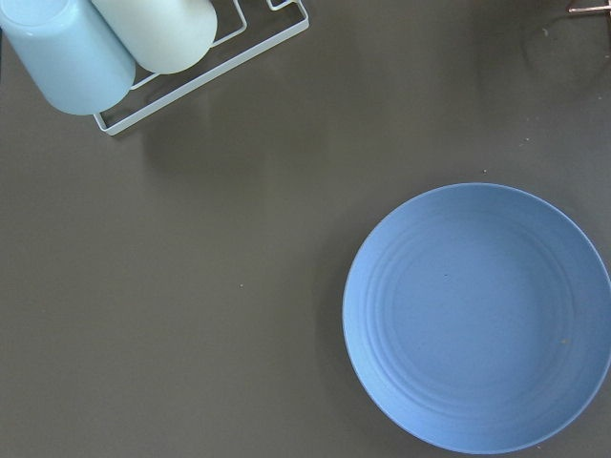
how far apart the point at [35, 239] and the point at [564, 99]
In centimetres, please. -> 53.1 cm
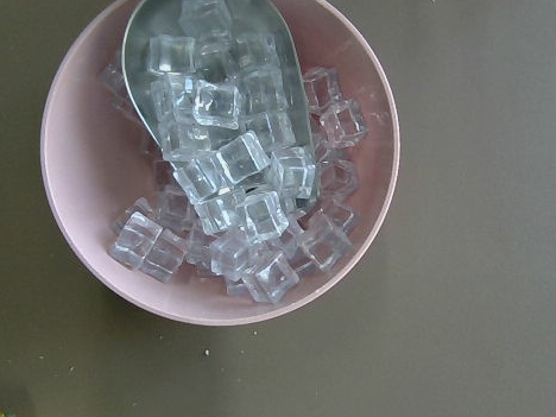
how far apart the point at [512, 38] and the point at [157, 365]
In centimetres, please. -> 35.3 cm
